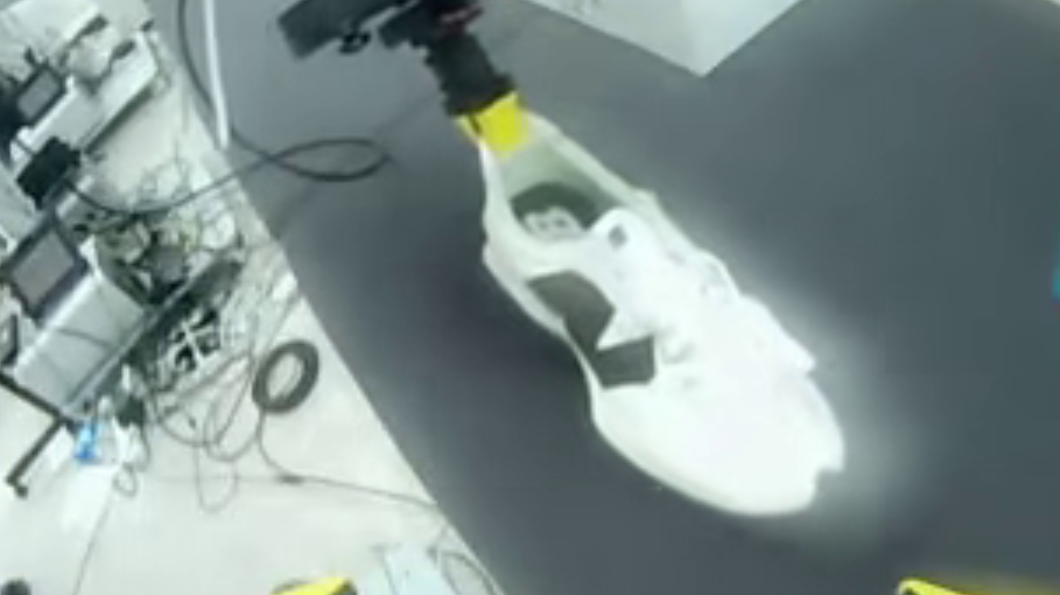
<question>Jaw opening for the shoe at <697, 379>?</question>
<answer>around 10.2 cm</answer>
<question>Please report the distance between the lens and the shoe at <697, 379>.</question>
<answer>around 39.3 cm</answer>
